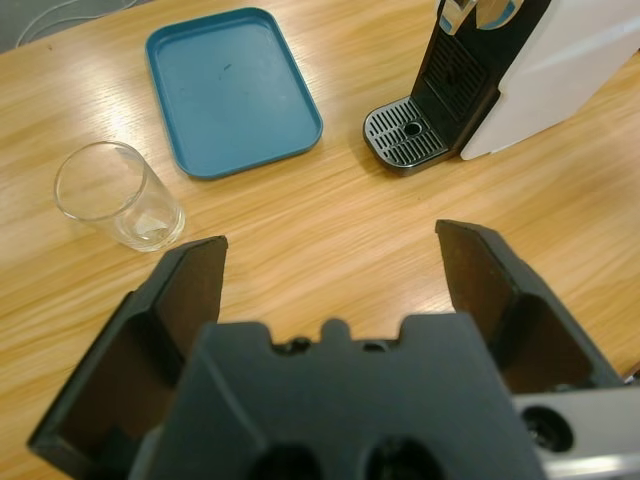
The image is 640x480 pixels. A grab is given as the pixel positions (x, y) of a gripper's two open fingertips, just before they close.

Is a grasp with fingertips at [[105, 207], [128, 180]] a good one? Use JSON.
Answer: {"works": false, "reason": "misses"}

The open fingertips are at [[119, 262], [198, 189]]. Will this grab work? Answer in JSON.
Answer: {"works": false, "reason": "slips"}

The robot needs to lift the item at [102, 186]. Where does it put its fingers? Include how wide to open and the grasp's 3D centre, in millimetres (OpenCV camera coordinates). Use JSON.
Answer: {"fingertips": [[78, 231], [152, 159]], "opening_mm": 86, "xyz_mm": [-182, -57, 257]}

